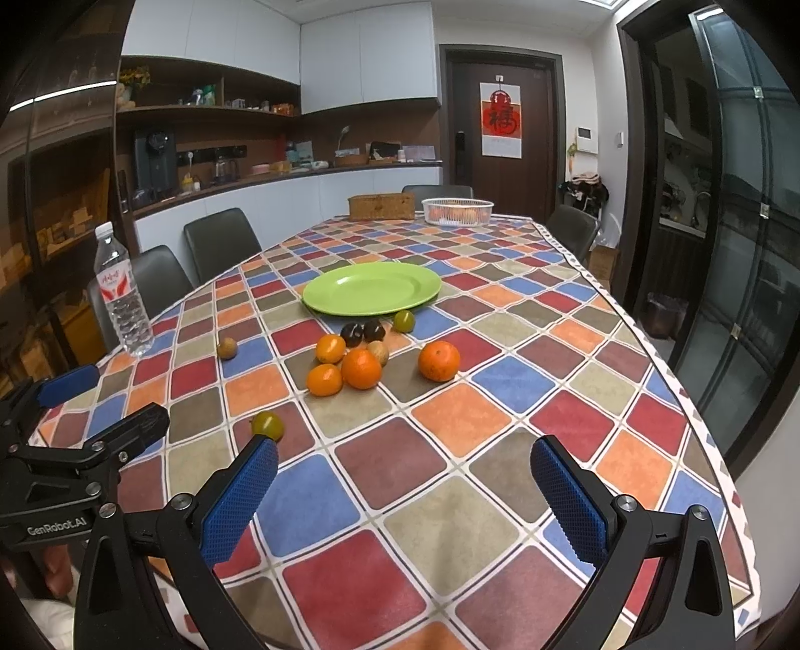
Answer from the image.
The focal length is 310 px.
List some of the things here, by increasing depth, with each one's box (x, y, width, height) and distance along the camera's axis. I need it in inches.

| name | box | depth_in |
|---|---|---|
| orange fruit | [306, 364, 37, 32] | 10.9 |
| orange fruit | [342, 348, 40, 42] | 11.0 |
| orange fruit | [418, 341, 42, 41] | 11.3 |
| orange fruit | [316, 334, 30, 30] | 12.6 |
| black plum | [340, 322, 24, 26] | 13.9 |
| black plum | [363, 319, 23, 23] | 14.2 |
| green oval plate | [302, 262, 140, 54] | 19.8 |
| dark gray chair | [546, 205, 54, 57] | 28.8 |
| dark gray chair | [88, 245, 106, 107] | 30.4 |
| white plastic basket | [422, 198, 72, 29] | 37.0 |
| dark gray chair | [184, 208, 78, 76] | 42.4 |
| brown woven basket | [348, 193, 66, 28] | 43.0 |
| dark gray chair | [402, 185, 72, 26] | 55.0 |
| red wall calendar | [480, 83, 42, 75] | 74.4 |
| brown woven basket | [334, 154, 35, 14] | 79.9 |

